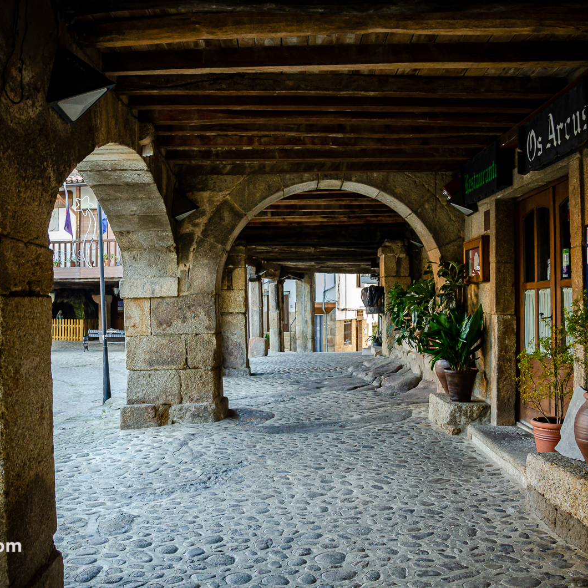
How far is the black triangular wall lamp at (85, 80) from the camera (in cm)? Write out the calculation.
Edge pixels: (57, 44), (114, 85)
True size ≈ 28.6 cm
Size in pixels = √((114 - 57)² + (85 - 44)²) = 70 px
Focal length ≈ 540 px
Distance from the camera = focal length · true size / size in pixels = 540 · 28.6 / 70 = 220.6 cm
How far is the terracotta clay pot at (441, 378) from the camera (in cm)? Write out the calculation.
Edge pixels: (443, 359), (442, 391)
True size ≈ 30.0 cm
Size in pixels = √((443 - 442)² + (391 - 359)²) = 32 px
Distance from the camera = focal length · true size / size in pixels = 540 · 30.0 / 32 = 506.2 cm
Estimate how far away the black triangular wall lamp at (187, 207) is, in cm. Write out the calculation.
Edge pixels: (175, 191), (197, 209)
True size ≈ 27.9 cm
Size in pixels = √((197 - 175)² + (209 - 191)²) = 28 px
Distance from the camera = focal length · true size / size in pixels = 540 · 27.9 / 28 = 538.1 cm
